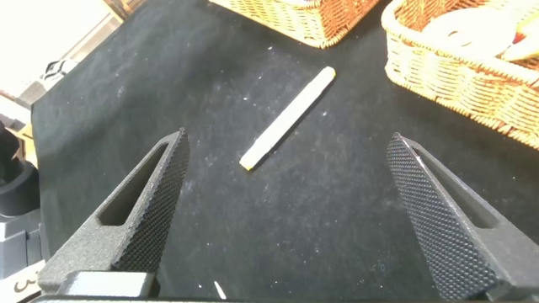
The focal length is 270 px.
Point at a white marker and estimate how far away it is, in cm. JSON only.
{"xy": [274, 133], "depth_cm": 31.1}
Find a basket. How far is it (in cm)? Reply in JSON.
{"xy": [485, 87], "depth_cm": 20.5}
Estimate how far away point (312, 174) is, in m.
0.28
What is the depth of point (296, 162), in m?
0.29
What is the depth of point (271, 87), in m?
0.36
